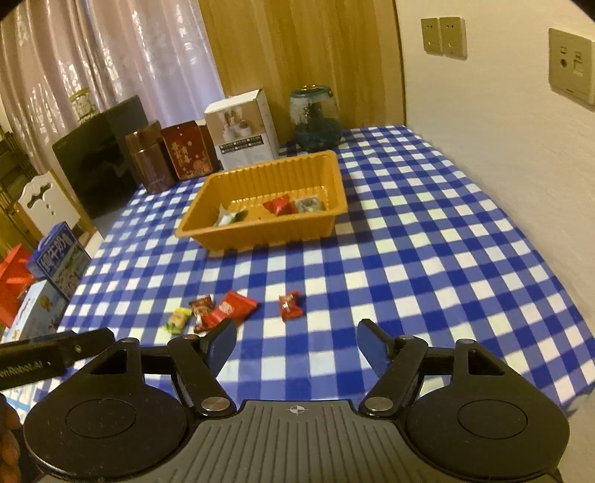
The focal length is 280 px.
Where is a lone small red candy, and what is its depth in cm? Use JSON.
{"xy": [290, 305], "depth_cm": 33.6}
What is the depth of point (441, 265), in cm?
34.5
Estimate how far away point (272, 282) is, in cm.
38.7
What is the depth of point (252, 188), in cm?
56.1
